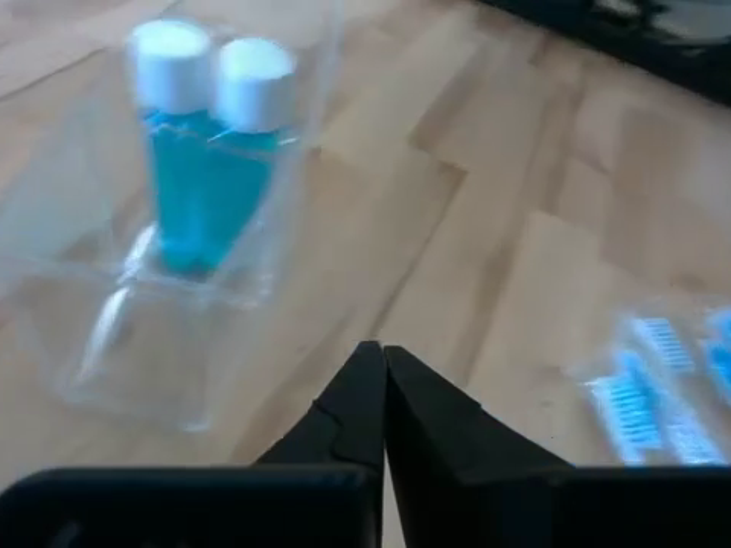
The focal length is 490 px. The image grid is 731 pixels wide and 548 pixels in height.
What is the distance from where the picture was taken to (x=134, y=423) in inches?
6.44

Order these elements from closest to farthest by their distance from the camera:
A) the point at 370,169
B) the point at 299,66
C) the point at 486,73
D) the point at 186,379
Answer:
the point at 186,379 < the point at 370,169 < the point at 299,66 < the point at 486,73

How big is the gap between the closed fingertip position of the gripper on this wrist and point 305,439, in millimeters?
47

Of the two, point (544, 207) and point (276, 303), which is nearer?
point (276, 303)

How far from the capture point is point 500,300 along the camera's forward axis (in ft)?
0.803

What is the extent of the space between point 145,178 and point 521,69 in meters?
0.325

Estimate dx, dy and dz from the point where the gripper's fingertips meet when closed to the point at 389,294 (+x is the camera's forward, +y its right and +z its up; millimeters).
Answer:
(119, 7, 10)

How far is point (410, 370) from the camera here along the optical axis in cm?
9.1

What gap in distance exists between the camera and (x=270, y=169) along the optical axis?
0.170 m

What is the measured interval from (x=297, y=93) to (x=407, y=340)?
0.187 metres

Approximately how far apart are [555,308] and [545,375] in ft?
0.138

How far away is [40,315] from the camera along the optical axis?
0.179m

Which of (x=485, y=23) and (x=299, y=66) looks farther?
(x=485, y=23)

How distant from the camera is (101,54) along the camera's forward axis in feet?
0.954

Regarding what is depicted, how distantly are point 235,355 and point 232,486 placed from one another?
161mm

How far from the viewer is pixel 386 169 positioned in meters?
0.289

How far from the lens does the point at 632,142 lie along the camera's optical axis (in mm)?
385

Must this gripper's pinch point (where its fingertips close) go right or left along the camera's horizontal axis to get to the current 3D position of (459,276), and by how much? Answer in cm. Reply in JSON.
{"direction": "right", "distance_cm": 4.3}

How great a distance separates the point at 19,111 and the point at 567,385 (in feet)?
0.983

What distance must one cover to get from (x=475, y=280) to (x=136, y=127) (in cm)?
19.6

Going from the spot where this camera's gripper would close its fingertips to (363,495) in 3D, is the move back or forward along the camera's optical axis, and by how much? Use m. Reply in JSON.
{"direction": "back", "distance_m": 0.074}

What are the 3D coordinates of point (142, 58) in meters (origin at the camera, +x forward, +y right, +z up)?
(0.140, -0.065, 0.063)

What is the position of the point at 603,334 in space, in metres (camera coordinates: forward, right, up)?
(0.248, 0.117, -0.030)

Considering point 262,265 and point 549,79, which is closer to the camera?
point 262,265

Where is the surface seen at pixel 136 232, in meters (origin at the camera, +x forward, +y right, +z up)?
(0.215, -0.103, 0.019)

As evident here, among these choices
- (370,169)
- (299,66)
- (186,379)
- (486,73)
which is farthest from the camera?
(486,73)

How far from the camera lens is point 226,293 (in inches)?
7.88
